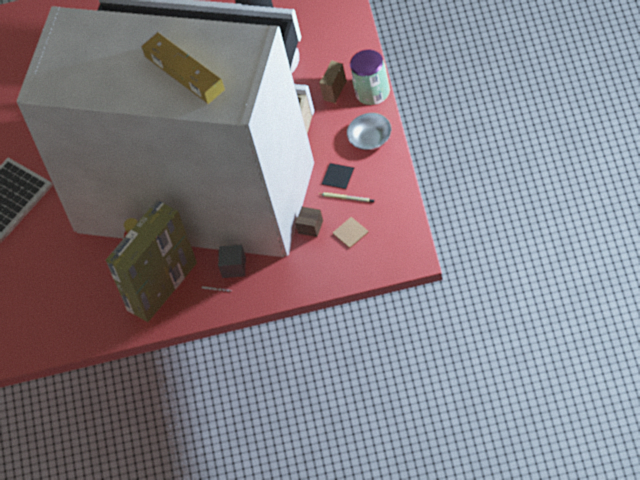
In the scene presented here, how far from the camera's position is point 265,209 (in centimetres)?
424.9

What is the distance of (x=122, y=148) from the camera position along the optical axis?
13.701 feet

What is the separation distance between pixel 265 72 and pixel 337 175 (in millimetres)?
469

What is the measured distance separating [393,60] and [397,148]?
111.3 centimetres

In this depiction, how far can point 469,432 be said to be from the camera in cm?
494.2

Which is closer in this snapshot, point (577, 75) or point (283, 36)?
point (283, 36)

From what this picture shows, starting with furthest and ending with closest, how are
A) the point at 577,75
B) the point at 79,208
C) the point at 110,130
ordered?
1. the point at 577,75
2. the point at 79,208
3. the point at 110,130

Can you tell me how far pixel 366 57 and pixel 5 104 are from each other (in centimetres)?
83.9

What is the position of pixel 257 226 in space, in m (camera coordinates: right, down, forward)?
(-0.128, -0.028, 4.313)

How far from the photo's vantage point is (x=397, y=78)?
5.54 m

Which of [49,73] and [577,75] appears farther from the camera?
[577,75]

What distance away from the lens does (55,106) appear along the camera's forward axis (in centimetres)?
410.3

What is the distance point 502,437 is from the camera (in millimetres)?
4922

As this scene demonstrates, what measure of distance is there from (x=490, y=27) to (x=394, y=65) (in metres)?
0.28

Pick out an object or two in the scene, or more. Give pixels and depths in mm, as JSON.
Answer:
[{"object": "box", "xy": [333, 81], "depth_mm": 4547}, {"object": "can", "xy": [369, 77], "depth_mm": 4490}]

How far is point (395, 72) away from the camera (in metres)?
5.56

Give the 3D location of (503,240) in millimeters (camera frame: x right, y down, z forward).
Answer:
(455, 1, 5220)

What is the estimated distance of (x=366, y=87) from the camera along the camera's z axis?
4.52 m
